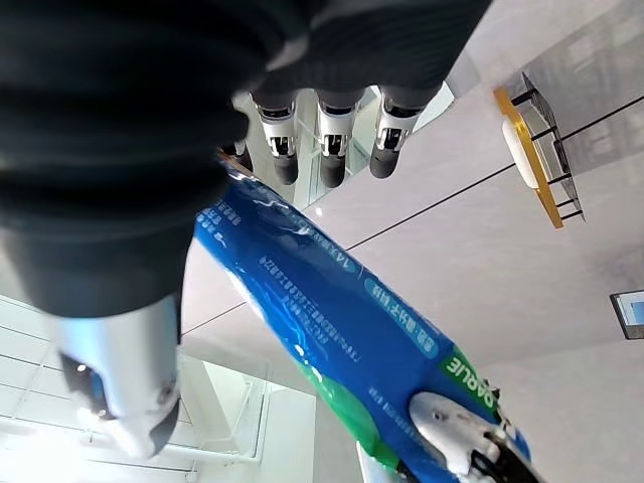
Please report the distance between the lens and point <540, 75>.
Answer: roughly 0.52 m
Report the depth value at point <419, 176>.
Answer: roughly 0.71 m
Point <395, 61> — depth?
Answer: roughly 0.09 m
